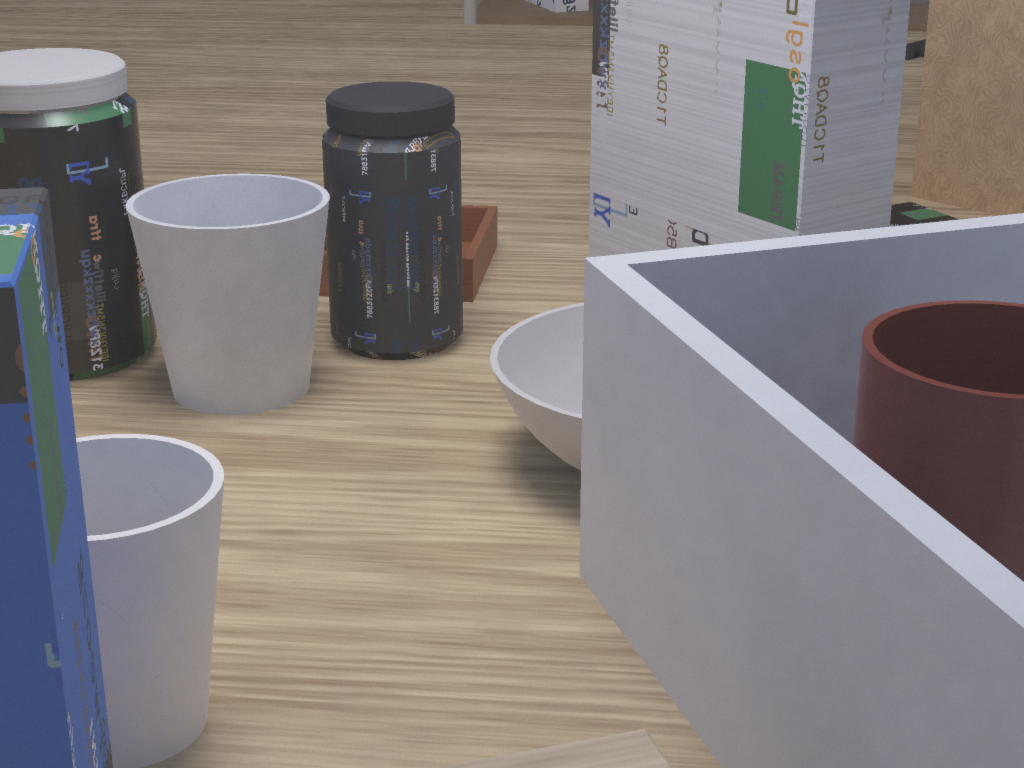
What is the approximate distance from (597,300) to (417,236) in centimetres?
23.6

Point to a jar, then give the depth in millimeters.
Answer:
[393, 219], 750 millimeters

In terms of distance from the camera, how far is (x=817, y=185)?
73.2 centimetres

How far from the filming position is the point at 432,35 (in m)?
1.579

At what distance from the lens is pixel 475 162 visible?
1.130 metres

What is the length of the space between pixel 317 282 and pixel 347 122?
0.077 m

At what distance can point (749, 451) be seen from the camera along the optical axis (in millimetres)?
435

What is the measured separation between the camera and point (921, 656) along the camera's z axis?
36.1 cm

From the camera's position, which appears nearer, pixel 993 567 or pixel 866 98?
pixel 993 567

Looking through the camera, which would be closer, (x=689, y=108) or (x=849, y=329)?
(x=849, y=329)

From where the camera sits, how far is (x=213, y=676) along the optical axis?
52.5cm

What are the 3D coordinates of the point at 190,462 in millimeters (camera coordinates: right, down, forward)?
(-98, 24, 493)

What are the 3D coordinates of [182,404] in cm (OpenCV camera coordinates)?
(-14.8, 0.9, 73.1)

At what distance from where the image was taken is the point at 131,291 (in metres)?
0.758

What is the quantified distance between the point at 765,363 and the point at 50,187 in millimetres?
339

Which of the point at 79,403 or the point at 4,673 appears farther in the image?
the point at 79,403

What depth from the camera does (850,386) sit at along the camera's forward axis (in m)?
0.581

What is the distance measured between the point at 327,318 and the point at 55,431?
49.8 centimetres
